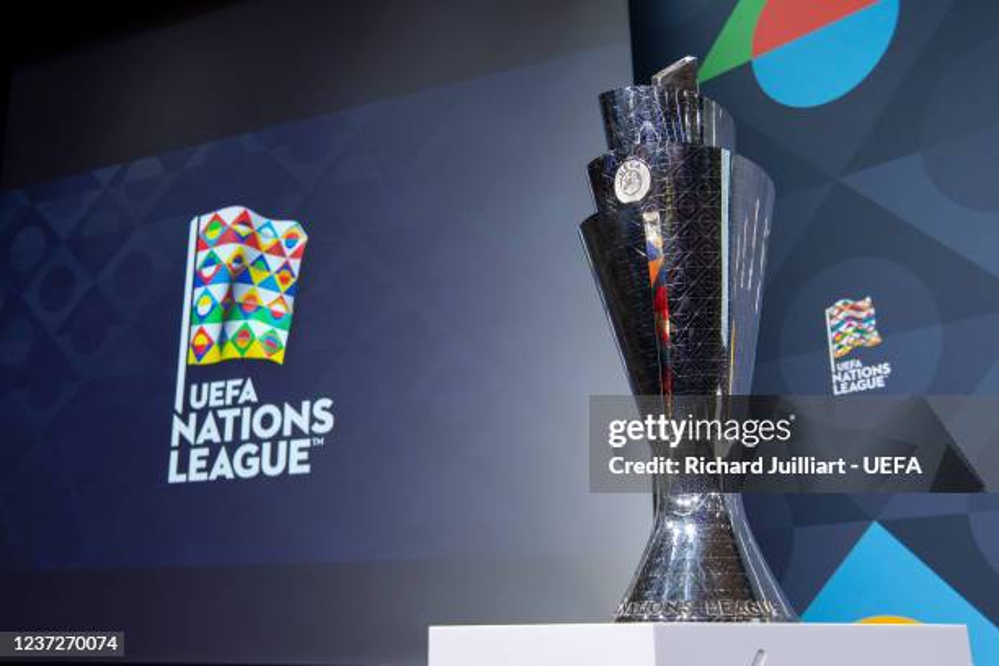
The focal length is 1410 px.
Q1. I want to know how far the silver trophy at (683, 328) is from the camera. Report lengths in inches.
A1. ~69.5 in.

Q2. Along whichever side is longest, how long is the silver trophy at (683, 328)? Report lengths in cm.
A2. ~69.0 cm.

